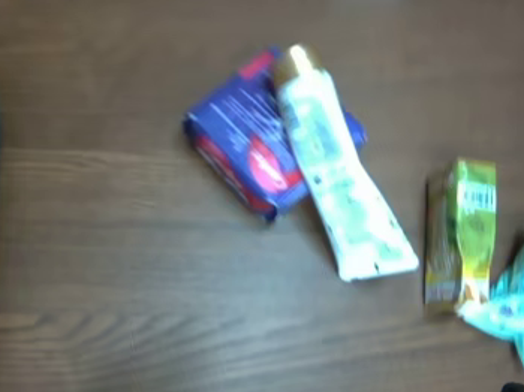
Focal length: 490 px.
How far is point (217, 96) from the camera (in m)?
0.44
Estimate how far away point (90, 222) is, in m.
0.47
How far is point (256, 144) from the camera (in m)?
0.43
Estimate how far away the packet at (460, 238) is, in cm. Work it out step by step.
True span ≈ 13.4 cm
Edges: (458, 306), (463, 158)
Apparent span = √((463 − 458)² + (306 − 158)²) = 148 px
Distance from the camera = focal length × true span / apparent span = 490 × 13.4 / 148 = 44.4 cm
